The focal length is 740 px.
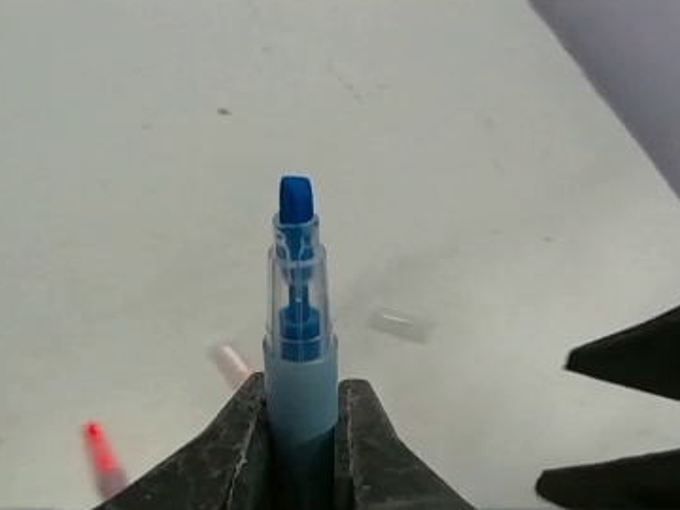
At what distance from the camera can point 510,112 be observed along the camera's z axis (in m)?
0.639

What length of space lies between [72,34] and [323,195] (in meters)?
0.185

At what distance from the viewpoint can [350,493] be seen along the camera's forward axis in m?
0.085

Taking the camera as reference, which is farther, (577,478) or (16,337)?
(16,337)

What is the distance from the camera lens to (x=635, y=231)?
2.099 ft

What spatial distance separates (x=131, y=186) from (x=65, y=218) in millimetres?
45

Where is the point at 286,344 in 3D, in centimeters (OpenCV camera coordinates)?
(-0.7, 1.3, 10.3)

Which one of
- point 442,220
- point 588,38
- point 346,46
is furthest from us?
point 588,38

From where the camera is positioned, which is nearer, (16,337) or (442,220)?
(16,337)

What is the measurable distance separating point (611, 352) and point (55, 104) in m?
0.339

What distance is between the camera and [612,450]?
0.508m

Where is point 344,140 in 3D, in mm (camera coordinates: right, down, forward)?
(3, -80, 532)

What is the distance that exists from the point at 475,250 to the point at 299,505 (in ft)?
1.443

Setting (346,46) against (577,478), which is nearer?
(577,478)

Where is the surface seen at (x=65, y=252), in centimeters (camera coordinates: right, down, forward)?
(-14.7, -0.1, 39.7)

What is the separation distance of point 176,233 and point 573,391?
11.54 inches

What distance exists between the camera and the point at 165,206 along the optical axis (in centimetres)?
44.0

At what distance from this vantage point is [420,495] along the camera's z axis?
8.4 centimetres

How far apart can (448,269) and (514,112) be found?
19.3cm

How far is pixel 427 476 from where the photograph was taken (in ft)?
0.298

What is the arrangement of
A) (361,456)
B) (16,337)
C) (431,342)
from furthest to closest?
(431,342) > (16,337) > (361,456)

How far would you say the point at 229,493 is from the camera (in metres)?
0.086

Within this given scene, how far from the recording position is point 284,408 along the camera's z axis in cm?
10.8
